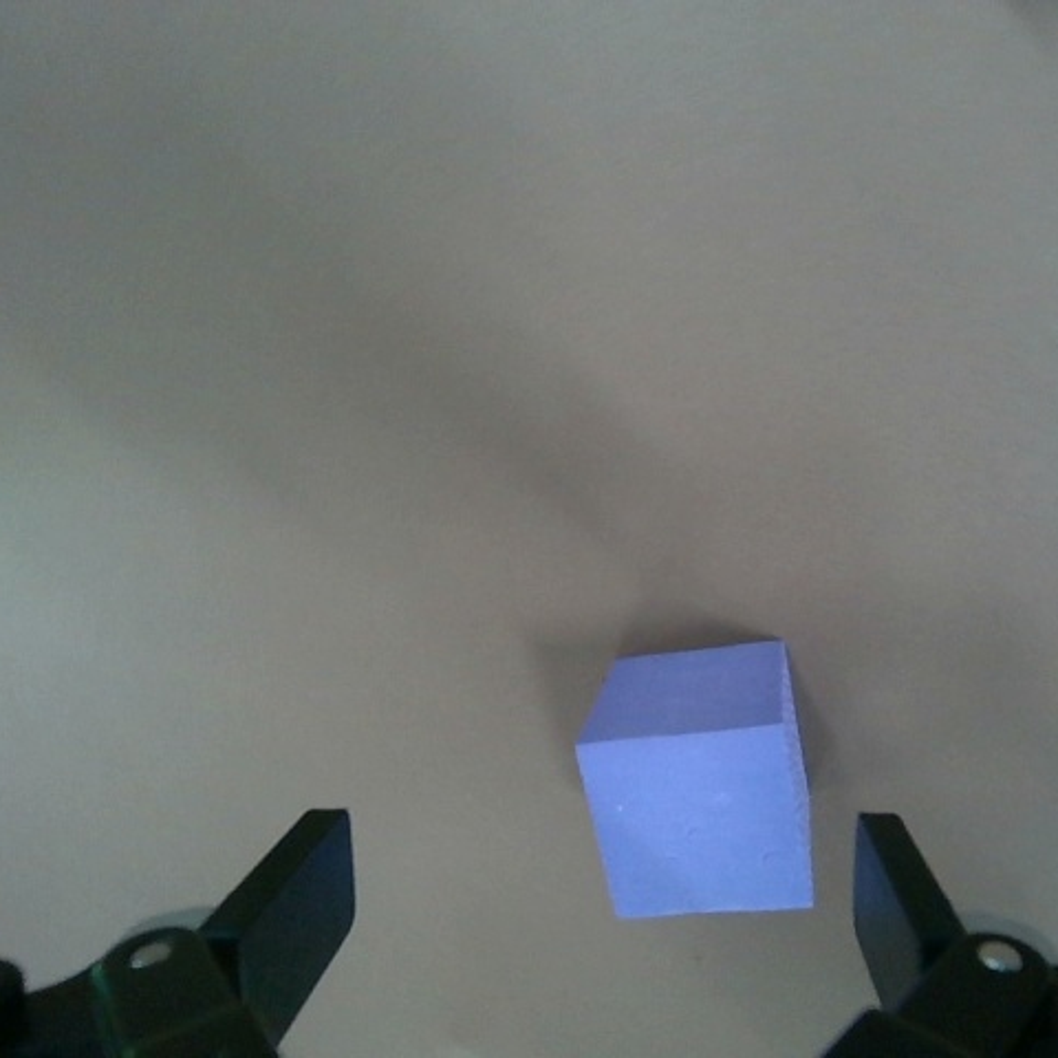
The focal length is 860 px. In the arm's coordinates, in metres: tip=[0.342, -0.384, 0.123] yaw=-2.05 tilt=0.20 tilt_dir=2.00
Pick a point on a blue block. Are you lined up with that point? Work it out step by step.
Blue block: at (686, 748)
Where the gripper would land: (675, 624)
Offset right in the image: about 0.010 m
Offset up in the image: about -0.011 m
Image right, in the arm's axes = (cos(yaw), sin(yaw)) = (cos(-2.05), sin(-2.05)) = (-0.461, -0.887)
Image up, in the arm's axes = (-sin(yaw), cos(yaw)) = (0.887, -0.461)
Move = offset right * image right + offset up * image up = 0.010 * (-0.461, -0.887) + (-0.011) * (0.887, -0.461) = (-0.014, -0.004) m
Goal = tip + move = (0.342, -0.384) + (-0.014, -0.004) = (0.328, -0.388) m
Distance to move = sqrt((-0.014)^2 + (-0.004)^2) = 0.015 m
Lined up (within 0.02 m)? 0.015 < 0.02, so yes
